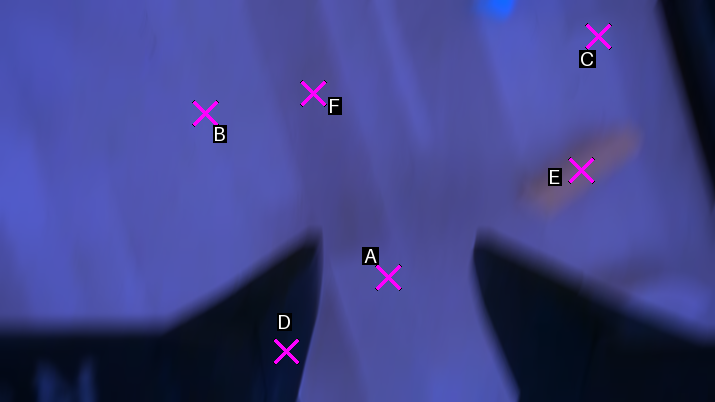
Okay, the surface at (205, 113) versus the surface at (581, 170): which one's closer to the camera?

The surface at (581, 170)

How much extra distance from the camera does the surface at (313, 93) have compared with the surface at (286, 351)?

16 cm

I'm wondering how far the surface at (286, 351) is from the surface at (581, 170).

19 cm

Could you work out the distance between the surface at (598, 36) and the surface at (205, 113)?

26 cm

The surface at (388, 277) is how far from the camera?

25 cm

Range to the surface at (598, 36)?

22 cm

